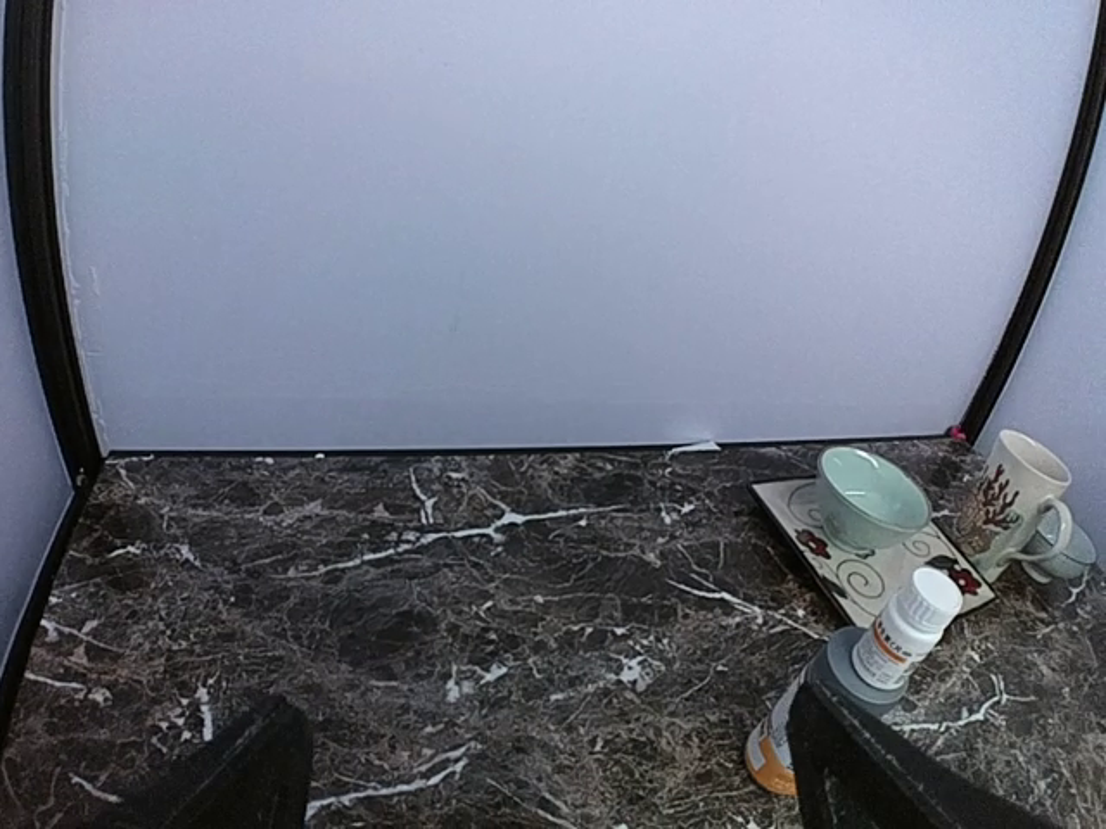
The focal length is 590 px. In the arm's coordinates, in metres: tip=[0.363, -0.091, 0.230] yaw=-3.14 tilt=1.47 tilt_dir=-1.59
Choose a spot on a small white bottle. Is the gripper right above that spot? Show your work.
Small white bottle: pixel (908, 629)
Where the gripper would land: below the image
Gap right in the image ≈ 0.179 m
Gap up in the image ≈ 0.091 m
Image right, in the arm's axes = (cos(yaw), sin(yaw)) = (cos(-3.14), sin(-3.14)) = (-1.000, -0.002)
Image up, in the arm's axes = (-sin(yaw), cos(yaw)) = (0.002, -1.000)
Move = gap right × image right + gap up × image up = 0.179 × (-1.000, -0.002) + 0.091 × (0.002, -1.000) = (-0.179, -0.091) m
Goal = tip + move = (0.363, -0.091) + (-0.179, -0.091) = (0.184, -0.182) m
Distance to move = √((-0.179)² + (-0.091)²) = 0.201 m
Lined up (within 0.02 m)? 0.201 ≥ 0.02, so no
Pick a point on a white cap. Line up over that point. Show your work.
White cap: pixel (930, 600)
Where the gripper would land: below the image
Gap right in the image ≈ 0.182 m
Gap up in the image ≈ 0.093 m
Image right, in the arm's axes = (cos(yaw), sin(yaw)) = (cos(-3.14), sin(-3.14)) = (-1.000, -0.002)
Image up, in the arm's axes = (-sin(yaw), cos(yaw)) = (0.002, -1.000)
Move = gap right × image right + gap up × image up = 0.182 × (-1.000, -0.002) + 0.093 × (0.002, -1.000) = (-0.182, -0.093) m
Goal = tip + move = (0.363, -0.091) + (-0.182, -0.093) = (0.181, -0.184) m
Distance to move = √((-0.182)² + (-0.093)²) = 0.204 m
Lined up before moving (within 0.02 m)? 0.204 ≥ 0.02, so no
